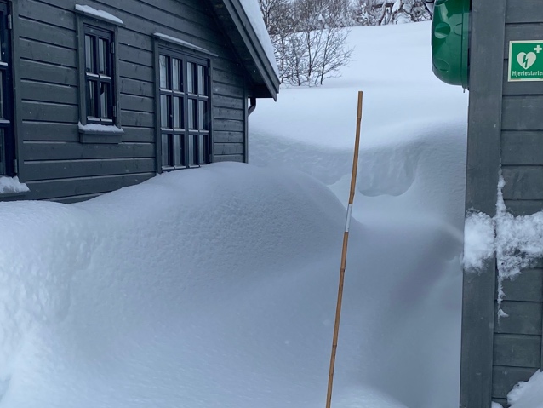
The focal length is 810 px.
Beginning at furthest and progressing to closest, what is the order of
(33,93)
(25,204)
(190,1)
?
(190,1)
(33,93)
(25,204)

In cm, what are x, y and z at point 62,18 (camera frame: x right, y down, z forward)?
(-194, -172, 776)

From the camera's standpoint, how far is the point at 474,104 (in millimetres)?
4511

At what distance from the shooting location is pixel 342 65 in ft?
101

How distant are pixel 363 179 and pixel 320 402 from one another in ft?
42.1

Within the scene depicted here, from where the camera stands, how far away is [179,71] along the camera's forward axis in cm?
1059

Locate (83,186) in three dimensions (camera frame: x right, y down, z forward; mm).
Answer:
(-1850, -161, 8108)

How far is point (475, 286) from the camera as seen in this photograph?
15.0 ft

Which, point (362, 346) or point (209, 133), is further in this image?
point (209, 133)

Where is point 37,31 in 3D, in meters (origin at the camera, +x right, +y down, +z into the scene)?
(-2.06, -1.50, 7.34)

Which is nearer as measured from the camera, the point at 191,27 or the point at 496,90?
the point at 496,90

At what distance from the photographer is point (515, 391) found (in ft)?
14.9

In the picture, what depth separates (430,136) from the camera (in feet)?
58.5

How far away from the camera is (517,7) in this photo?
177 inches

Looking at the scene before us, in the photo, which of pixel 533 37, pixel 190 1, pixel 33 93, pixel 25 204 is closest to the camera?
pixel 533 37

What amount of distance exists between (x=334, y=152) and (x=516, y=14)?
13905 millimetres

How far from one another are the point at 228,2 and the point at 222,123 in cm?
189

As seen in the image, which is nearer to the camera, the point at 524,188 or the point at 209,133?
the point at 524,188

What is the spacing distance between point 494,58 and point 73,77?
4.63 meters

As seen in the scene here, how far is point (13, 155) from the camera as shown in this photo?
22.9ft

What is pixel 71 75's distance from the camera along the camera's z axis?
25.9ft

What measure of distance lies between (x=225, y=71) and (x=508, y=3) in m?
8.04

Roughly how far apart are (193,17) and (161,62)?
45.6 inches
